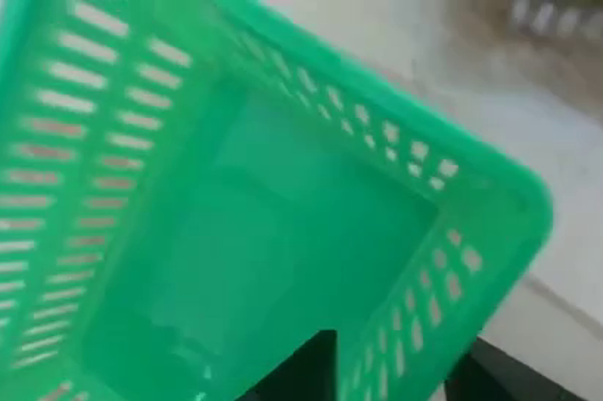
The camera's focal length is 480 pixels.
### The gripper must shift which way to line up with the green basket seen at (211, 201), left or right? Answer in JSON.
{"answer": "left"}

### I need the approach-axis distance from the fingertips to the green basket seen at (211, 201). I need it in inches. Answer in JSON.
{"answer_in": 2.0}

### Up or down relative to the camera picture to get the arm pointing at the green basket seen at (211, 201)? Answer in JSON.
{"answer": "up"}

